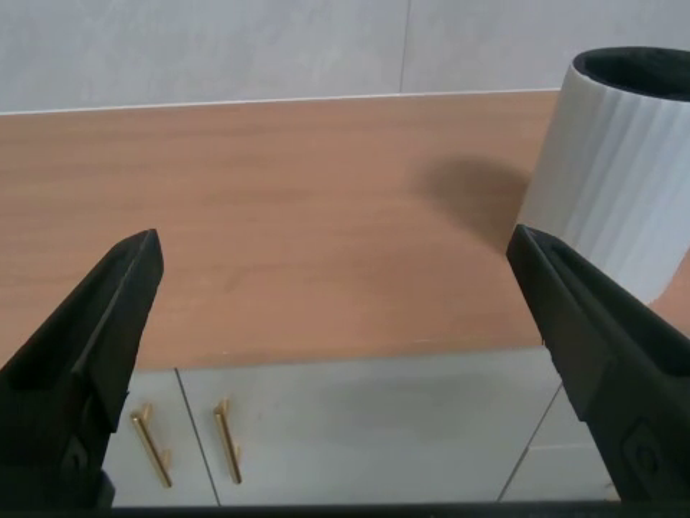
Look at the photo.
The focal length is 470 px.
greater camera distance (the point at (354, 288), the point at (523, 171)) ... point at (523, 171)
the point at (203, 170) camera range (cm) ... 64.0
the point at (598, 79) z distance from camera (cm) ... 37.5
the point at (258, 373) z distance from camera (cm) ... 40.5
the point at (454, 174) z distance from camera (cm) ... 64.9
